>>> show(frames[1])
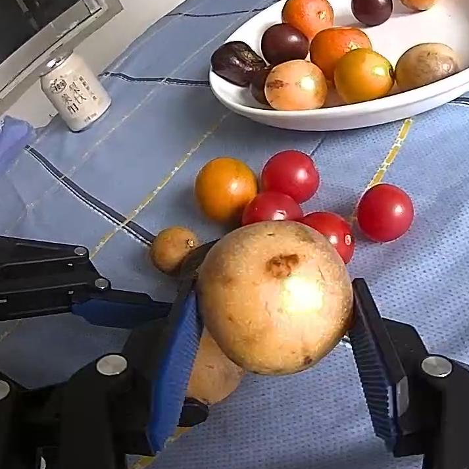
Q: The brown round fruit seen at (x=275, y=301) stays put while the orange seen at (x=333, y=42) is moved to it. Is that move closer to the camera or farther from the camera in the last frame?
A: closer
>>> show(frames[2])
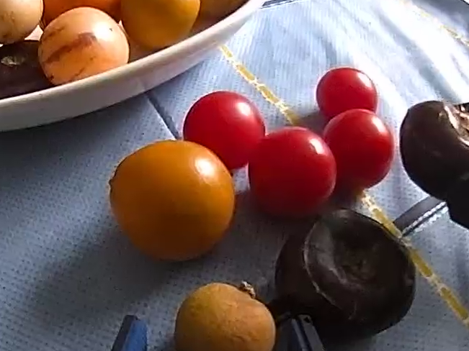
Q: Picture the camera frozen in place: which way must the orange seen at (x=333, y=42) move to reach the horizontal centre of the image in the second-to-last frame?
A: left
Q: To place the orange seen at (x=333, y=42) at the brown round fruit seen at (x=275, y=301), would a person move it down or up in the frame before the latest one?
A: down
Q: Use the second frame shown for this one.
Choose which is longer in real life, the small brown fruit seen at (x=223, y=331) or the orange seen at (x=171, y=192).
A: the orange
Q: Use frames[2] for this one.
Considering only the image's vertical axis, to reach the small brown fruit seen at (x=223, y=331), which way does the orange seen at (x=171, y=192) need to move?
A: down
